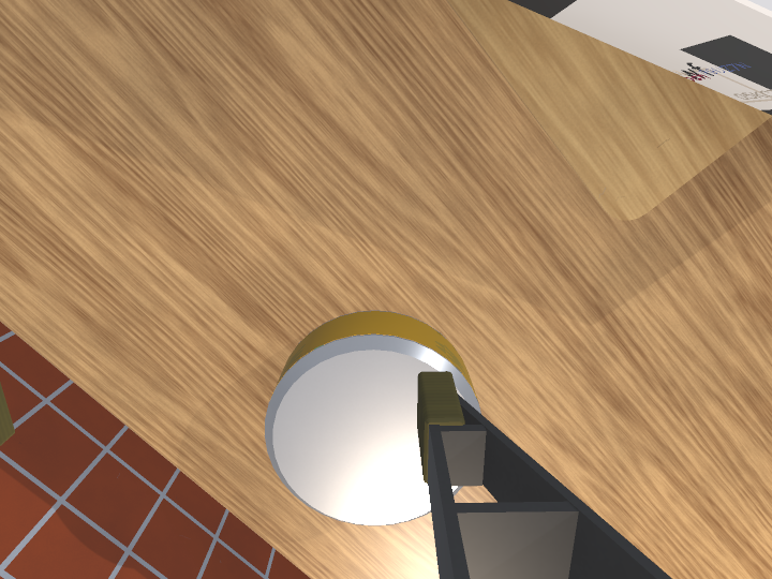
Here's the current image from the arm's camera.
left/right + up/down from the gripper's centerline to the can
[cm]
2.5 cm right, 5.4 cm down

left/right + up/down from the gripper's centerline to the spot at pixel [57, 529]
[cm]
18.0 cm left, 20.6 cm down

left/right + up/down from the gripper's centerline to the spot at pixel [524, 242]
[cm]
9.2 cm right, 0.3 cm up

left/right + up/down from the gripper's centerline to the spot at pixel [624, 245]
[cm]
13.3 cm right, 0.2 cm up

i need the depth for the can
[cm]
19.0 cm

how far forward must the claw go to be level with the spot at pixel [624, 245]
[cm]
11.1 cm

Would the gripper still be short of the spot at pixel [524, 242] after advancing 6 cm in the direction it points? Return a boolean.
True

